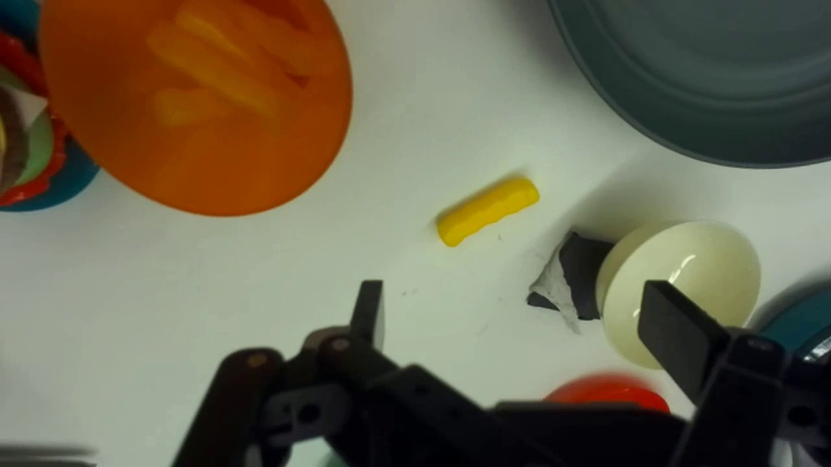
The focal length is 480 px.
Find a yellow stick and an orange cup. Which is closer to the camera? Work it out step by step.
Yellow stick: pixel (489, 212), depth ≈ 24.1 cm
Orange cup: pixel (220, 184), depth ≈ 15.2 cm
Comparison: 15.2 < 24.1
Closer: orange cup
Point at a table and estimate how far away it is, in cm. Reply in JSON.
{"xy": [161, 292], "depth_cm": 24.7}
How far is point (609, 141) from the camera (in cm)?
23.8
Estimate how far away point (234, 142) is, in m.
0.163
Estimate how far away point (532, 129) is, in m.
0.230
